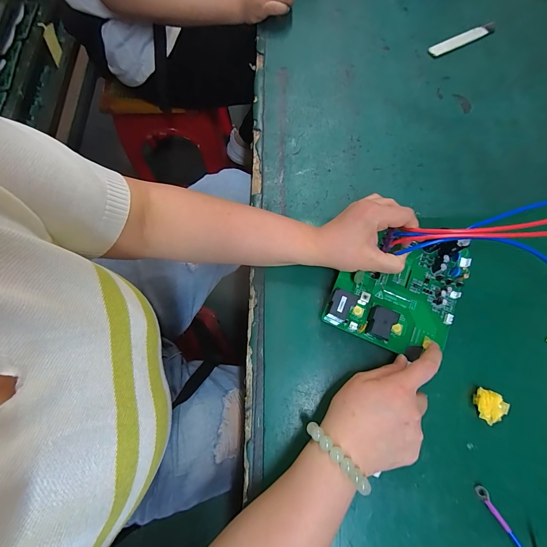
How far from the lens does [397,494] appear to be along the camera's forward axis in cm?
31.1

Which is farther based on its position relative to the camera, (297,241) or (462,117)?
(462,117)

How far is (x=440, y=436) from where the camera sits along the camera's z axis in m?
0.329

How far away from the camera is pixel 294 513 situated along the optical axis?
0.838 feet

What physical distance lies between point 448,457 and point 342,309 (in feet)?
0.633

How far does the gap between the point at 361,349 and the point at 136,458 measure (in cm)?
24.8

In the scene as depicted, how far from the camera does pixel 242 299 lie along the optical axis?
3.392 ft

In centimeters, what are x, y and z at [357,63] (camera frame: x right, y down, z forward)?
(14.0, -34.9, 50.2)

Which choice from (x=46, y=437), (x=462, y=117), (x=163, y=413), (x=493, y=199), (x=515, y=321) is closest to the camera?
(x=46, y=437)

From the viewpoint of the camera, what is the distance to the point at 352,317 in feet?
1.144

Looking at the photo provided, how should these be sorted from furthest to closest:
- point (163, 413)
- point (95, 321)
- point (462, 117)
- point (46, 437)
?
point (462, 117), point (163, 413), point (95, 321), point (46, 437)

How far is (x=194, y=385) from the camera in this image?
0.481 meters

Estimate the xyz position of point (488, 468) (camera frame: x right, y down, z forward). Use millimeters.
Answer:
(228, 207, 321)

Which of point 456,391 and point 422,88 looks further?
point 422,88

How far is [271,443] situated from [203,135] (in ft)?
2.775

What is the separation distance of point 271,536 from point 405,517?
14.8 centimetres

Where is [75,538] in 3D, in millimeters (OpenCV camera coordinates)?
(-114, 152, 173)

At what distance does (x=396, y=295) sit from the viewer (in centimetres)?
36.0

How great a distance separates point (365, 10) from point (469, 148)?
33.6cm

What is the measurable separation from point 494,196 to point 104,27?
77.1cm

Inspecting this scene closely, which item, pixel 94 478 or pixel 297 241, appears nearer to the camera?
pixel 94 478

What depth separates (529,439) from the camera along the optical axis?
1.088 feet

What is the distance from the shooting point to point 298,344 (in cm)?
36.0
